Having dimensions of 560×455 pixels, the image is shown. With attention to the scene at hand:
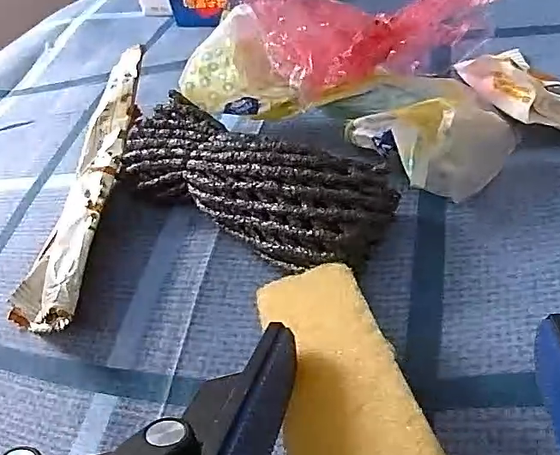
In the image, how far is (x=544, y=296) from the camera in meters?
0.144

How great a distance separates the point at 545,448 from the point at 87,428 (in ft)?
0.457

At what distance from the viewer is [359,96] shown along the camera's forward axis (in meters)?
0.204

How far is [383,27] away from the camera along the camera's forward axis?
0.643 feet

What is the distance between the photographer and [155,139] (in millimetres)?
221

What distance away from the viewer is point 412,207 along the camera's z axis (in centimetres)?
19.1

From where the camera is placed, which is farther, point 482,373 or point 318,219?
point 318,219

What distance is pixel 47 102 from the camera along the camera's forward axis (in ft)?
1.129

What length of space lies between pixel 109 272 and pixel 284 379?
0.126m

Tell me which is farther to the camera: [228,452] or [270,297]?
[270,297]

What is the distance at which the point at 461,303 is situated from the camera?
154 mm

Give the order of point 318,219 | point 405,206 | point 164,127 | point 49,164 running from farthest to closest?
1. point 49,164
2. point 164,127
3. point 405,206
4. point 318,219

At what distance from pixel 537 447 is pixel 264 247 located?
0.360ft

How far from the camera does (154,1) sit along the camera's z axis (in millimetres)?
392

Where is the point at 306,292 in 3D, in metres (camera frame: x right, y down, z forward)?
(0.007, 0.017, 0.140)

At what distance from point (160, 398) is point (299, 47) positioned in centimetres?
13.0

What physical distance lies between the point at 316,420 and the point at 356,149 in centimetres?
13.1

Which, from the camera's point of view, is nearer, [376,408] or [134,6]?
[376,408]

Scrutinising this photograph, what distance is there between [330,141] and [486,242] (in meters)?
0.085

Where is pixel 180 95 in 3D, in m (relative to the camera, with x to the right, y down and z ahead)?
(-0.046, -0.057, 0.230)

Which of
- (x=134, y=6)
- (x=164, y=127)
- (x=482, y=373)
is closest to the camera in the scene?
(x=482, y=373)

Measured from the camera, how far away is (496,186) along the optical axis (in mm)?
184

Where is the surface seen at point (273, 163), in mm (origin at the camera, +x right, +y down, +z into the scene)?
(-3, -22, 186)
